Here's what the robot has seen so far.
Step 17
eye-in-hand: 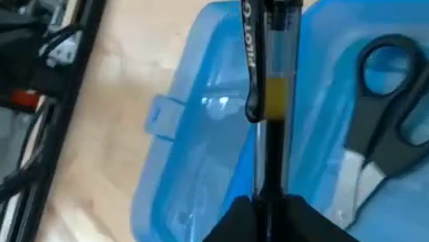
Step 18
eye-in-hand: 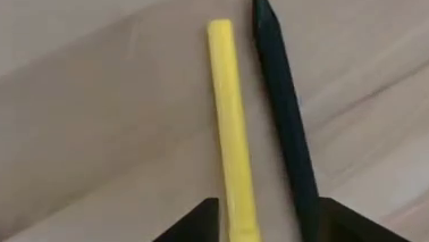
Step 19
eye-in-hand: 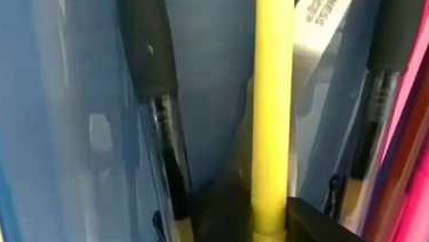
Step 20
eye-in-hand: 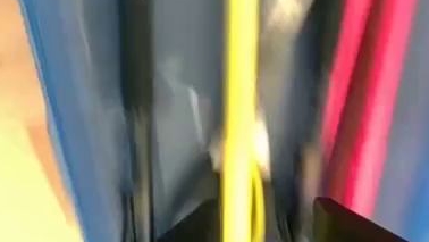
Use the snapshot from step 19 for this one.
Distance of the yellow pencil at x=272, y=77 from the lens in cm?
around 9.1 cm
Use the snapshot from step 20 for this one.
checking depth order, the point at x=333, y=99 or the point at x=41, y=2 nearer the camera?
the point at x=41, y=2
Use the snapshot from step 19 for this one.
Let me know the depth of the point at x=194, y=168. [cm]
around 11.1 cm
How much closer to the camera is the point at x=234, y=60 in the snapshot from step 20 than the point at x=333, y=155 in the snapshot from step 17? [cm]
9.5 cm
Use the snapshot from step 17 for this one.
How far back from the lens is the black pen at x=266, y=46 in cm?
around 9.0 cm
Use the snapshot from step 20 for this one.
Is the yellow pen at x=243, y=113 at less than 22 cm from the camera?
yes
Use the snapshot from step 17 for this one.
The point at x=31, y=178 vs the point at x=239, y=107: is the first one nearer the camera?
no
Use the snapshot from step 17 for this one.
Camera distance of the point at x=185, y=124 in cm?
around 32.9 cm
